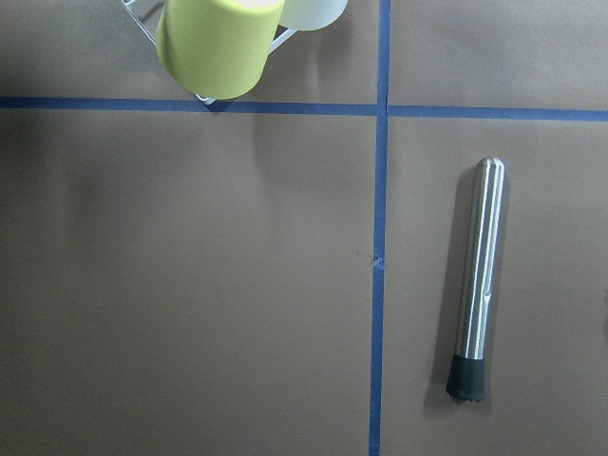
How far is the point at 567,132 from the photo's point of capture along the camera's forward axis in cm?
39.1

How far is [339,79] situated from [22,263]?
319 mm

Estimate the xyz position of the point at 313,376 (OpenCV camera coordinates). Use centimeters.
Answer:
(0.8, 13.0, 39.2)

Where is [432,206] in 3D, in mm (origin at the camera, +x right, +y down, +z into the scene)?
(113, -21, 390)

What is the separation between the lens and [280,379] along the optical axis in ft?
1.283

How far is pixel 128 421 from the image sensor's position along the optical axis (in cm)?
38.9

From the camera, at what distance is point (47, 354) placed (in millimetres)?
386

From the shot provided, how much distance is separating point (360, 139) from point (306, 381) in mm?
219

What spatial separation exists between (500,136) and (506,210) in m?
0.066

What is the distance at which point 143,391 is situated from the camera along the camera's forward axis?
0.389 meters

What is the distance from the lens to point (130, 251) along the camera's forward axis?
38.5 centimetres

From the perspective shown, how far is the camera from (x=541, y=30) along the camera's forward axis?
0.388m

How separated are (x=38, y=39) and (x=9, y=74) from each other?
0.039 metres

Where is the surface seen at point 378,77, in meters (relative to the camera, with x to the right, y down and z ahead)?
(0.065, -0.134, 0.386)

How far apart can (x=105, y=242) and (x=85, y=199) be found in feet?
0.135

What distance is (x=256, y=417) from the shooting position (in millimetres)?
392

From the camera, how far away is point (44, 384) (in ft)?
1.268

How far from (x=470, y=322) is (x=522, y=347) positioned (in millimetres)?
63
